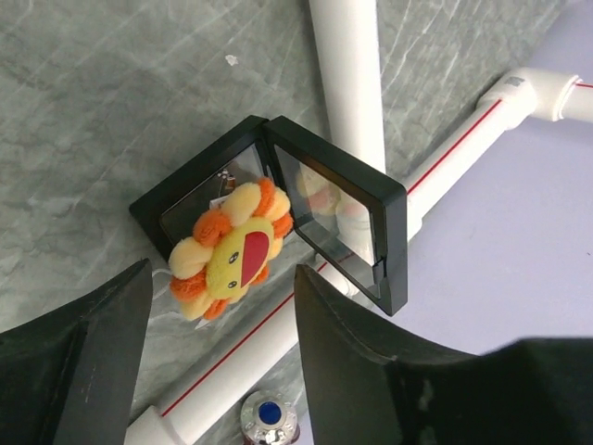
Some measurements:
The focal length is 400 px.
So is the open black case located at (384, 232) left of the fingers, or right of them?

Relative to the gripper, the open black case located at (384, 232) is on the right.

Check the distance from my fingertips to the brooch located at (233, 252).

The brooch located at (233, 252) lies roughly 0.008 m from the fingertips.

